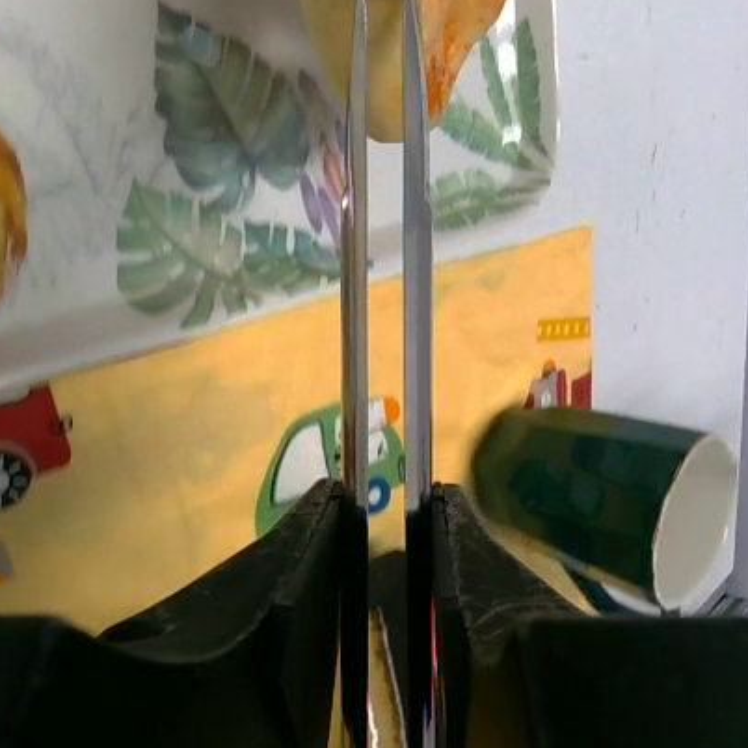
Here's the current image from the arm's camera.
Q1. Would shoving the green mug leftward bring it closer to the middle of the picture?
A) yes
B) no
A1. A)

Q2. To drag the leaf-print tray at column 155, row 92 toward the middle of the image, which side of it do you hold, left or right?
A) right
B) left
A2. A)

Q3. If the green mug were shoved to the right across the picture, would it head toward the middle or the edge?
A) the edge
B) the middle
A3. A)

